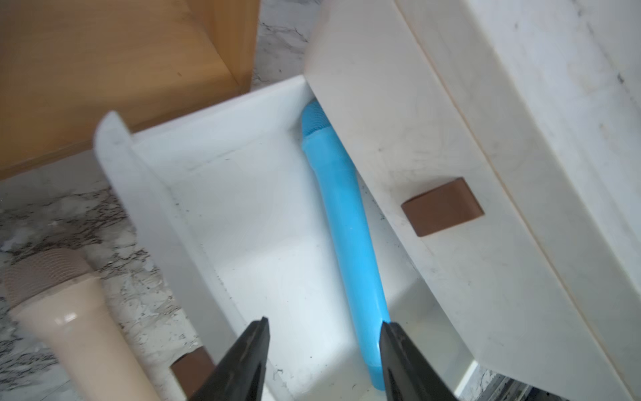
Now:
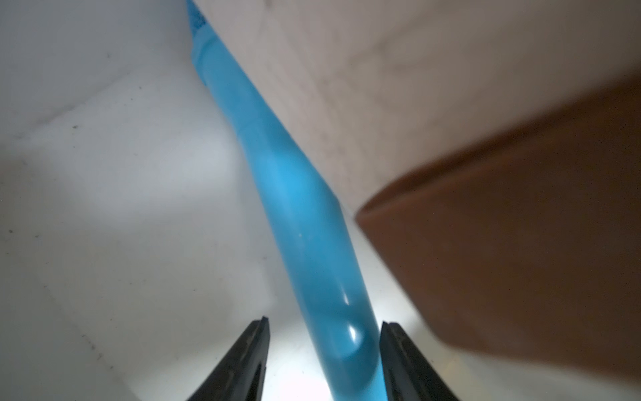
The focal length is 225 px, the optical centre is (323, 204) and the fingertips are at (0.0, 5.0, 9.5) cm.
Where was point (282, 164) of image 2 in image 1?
[342, 193]
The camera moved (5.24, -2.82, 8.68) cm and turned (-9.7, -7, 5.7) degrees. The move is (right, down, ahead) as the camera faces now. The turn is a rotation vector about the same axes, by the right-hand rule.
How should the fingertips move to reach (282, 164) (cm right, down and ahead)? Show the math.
Match in image 1: (342, 193)
Lens distortion: small
With the camera's turn undone = (342, 193) rotated by (9.7, 7, -5.7) degrees = (368, 150)
Disparity in x = 368 - 282 = 86 px
Pixels from centre = 368 - 323 = 45 px
Depth = (focal length · move right - pixels from centre · move ahead) / disparity = (225 · 5.24 - 45 · 8.68) / 86 = (1179 - 390.6) / 86 = 788.4 / 86 = 9.2 cm
Right of the camera = (x - centre x) · depth / focal length = (282 - 323) · 9.2 / 225 = -1.7 cm
Down from the camera = (y - centre y) · depth / focal length = (164 - 204) · 9.2 / 225 = -1.6 cm
Offset = (right, down, depth) - fingertips = (-1.7, -1.6, 9.2) - (0.0, 5.0, 9.5) = (-1.7, -6.6, -0.3) cm
Between the fingers? no
